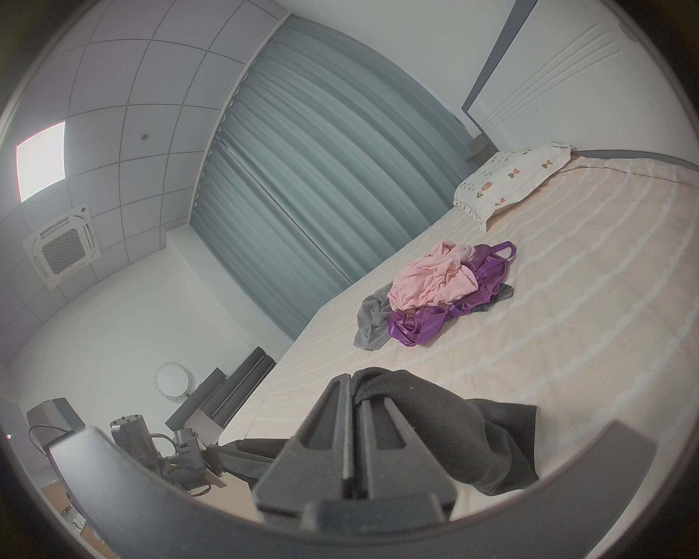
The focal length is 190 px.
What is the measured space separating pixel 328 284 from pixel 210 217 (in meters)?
2.100

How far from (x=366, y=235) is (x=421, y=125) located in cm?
104.6

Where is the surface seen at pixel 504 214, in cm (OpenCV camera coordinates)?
(51.9, -21.8, 49.9)

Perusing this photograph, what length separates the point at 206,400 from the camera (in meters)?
1.727

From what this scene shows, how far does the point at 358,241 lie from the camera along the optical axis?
1.777 m

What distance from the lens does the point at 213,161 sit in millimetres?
1879

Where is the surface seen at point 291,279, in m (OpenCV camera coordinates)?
(-0.724, -0.004, 2.305)

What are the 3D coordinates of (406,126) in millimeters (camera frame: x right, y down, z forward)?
(452, -1196, 1183)

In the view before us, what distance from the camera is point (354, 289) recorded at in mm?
1452

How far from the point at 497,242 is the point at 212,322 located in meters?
3.341

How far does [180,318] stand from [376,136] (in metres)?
3.346

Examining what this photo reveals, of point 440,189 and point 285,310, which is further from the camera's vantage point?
point 285,310

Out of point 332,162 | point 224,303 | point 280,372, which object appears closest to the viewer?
point 280,372

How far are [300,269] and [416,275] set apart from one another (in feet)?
6.136

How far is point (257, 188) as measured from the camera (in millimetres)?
1857

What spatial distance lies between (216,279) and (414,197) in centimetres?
289.6

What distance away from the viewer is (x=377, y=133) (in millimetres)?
1277

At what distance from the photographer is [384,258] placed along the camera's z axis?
5.798 ft

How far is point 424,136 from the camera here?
117.8 cm

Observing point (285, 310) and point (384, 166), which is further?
point (285, 310)

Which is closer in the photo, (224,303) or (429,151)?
(429,151)

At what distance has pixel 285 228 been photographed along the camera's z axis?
6.504 ft

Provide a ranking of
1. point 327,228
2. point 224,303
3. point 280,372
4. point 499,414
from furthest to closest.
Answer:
point 224,303 > point 327,228 > point 280,372 > point 499,414
